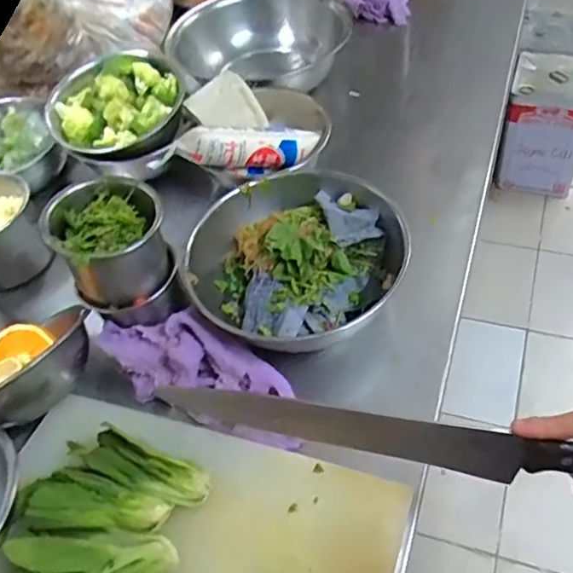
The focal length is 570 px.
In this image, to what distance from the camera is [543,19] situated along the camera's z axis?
188.1 cm

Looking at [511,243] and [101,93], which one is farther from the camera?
[511,243]

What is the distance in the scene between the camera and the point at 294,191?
0.642 m

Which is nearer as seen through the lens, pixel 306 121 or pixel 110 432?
pixel 110 432

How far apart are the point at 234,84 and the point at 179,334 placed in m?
0.329

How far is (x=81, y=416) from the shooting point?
55.6 centimetres

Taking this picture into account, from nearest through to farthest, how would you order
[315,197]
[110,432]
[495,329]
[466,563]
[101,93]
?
[110,432] < [315,197] < [101,93] < [466,563] < [495,329]

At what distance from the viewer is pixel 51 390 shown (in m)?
0.547

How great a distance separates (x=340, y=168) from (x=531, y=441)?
658 millimetres

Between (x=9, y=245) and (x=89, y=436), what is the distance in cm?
26.7

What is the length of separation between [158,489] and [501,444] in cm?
27.9

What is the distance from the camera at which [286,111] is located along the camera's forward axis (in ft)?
2.478

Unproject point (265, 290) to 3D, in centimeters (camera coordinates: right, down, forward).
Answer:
(-2.0, 0.5, 58.2)

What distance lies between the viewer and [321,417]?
393 mm

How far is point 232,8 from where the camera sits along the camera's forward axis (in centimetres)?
88.9

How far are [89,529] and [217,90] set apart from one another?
1.640ft

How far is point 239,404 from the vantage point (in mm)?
393

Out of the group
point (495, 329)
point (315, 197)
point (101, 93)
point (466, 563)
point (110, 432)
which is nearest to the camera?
point (110, 432)

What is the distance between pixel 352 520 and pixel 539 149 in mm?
1590

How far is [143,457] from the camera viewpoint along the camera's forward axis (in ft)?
1.607

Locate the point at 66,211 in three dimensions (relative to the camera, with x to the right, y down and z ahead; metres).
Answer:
(-0.196, -0.066, 0.543)

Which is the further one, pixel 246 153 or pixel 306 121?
pixel 306 121

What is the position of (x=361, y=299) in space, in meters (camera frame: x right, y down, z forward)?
(0.079, 0.014, 0.588)
